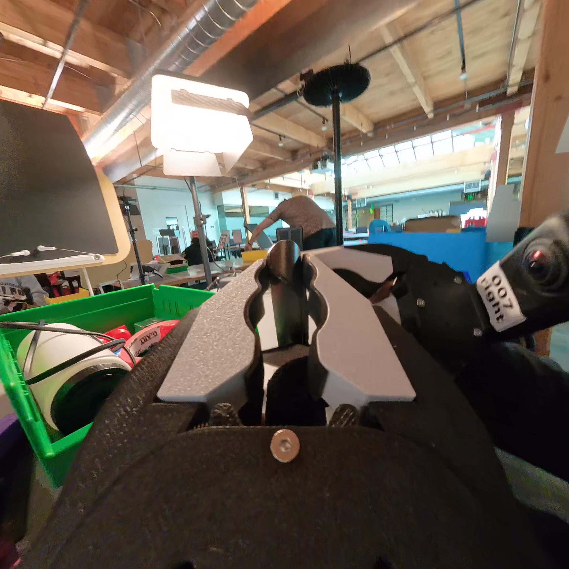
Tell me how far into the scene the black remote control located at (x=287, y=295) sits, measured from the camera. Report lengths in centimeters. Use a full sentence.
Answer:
The camera is separated from the black remote control located at (x=287, y=295) by 13.1 cm.
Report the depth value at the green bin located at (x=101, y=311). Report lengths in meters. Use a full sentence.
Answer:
The green bin located at (x=101, y=311) has a depth from the camera of 0.404 m.
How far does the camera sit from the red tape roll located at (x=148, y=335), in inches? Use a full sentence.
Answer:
From where the picture was taken, the red tape roll located at (x=148, y=335) is about 14.8 in away.
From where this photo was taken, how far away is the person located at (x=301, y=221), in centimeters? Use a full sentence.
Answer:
The distance from the camera to the person located at (x=301, y=221) is 228.1 cm.
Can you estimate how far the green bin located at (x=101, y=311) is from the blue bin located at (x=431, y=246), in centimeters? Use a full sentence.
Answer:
The 3D distance between the blue bin located at (x=431, y=246) and the green bin located at (x=101, y=311) comes to 86.3 cm.
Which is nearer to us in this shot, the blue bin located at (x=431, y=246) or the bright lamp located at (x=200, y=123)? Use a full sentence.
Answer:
For the blue bin located at (x=431, y=246) versus the bright lamp located at (x=200, y=123), closer to the camera is the bright lamp.
